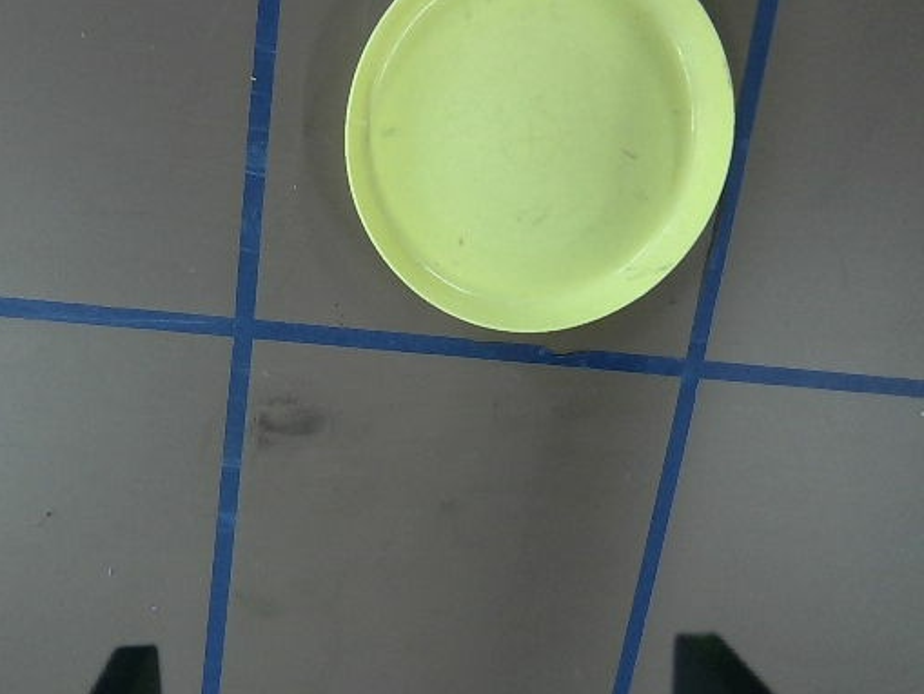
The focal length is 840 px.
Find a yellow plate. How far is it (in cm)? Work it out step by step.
Location: (543, 100)
Edges: (368, 42), (711, 213)
Span in the image = √((711 - 368)² + (213 - 42)²) = 383 px
Physical span ≈ 18.5 cm
Distance = focal length · physical span / span in the image = 840 · 18.5 / 383 = 40.6 cm
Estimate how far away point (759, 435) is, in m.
0.458
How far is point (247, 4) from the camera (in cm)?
38.6
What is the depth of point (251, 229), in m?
0.411
